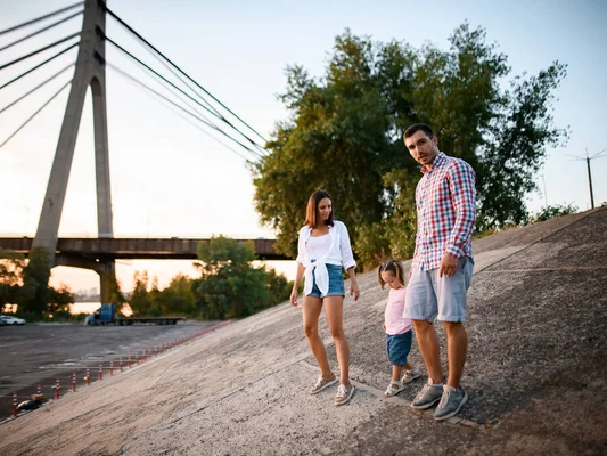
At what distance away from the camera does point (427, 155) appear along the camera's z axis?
301cm

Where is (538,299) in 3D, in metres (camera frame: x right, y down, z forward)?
(2.19, 0.67, 4.02)

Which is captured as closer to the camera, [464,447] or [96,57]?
[464,447]

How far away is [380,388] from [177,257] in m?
60.3

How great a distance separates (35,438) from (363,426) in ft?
14.8

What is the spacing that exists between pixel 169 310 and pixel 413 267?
69282 millimetres

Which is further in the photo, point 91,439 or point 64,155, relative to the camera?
point 64,155

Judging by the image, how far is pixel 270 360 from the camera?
5212mm

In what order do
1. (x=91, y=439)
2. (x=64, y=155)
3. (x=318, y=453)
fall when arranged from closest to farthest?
1. (x=318, y=453)
2. (x=91, y=439)
3. (x=64, y=155)

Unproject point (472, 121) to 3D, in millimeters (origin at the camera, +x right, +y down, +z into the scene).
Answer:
(6839, -4326, 17363)

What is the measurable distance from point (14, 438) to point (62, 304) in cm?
5476

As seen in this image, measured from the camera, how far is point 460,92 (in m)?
17.2

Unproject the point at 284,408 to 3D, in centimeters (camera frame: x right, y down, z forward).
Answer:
(-16, 146, 341)

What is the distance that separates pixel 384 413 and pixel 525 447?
96 centimetres

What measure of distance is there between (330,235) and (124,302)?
64.9m

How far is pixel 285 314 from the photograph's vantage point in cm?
1024

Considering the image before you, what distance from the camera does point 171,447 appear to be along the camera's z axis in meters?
3.21

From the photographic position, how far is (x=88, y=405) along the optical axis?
260 inches

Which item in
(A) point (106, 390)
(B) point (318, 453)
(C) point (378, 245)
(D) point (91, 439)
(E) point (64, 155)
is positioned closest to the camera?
(B) point (318, 453)

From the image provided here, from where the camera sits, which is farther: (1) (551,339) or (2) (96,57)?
(2) (96,57)

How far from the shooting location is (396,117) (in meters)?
20.0

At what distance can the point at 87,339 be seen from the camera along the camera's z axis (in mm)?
30486

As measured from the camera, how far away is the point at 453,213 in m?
2.85
